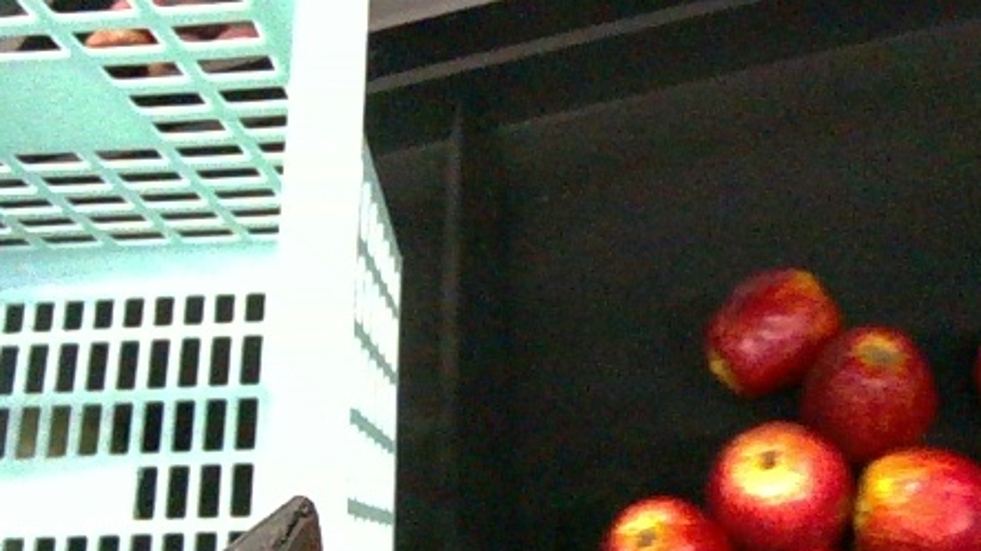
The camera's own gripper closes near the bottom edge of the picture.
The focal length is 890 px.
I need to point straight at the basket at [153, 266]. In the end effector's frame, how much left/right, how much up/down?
Left: 21.3 cm, then down: 9.9 cm.
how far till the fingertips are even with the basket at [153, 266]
27.9 cm.
